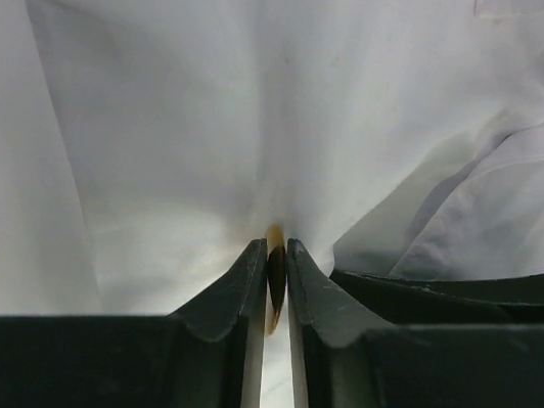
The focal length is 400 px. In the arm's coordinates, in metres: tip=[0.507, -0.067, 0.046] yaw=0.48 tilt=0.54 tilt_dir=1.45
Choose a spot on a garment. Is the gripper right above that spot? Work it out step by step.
Garment: pixel (150, 106)
Where the gripper would land: (261, 225)
Gap right in the image ≈ -0.037 m
Gap up in the image ≈ 0.053 m
Image right, in the arm's axes = (cos(yaw), sin(yaw)) = (cos(0.48), sin(0.48)) = (0.887, 0.462)
Image up, in the arm's axes = (-sin(yaw), cos(yaw)) = (-0.462, 0.887)
Move = gap right × image right + gap up × image up = -0.037 × (0.887, 0.462) + 0.053 × (-0.462, 0.887) = (-0.057, 0.030) m
Goal = tip + move = (0.507, -0.067) + (-0.057, 0.030) = (0.450, -0.037) m
Distance to move = √((-0.057)² + 0.030²) = 0.064 m
Lined up (within 0.02 m)? 0.064 ≥ 0.02, so no
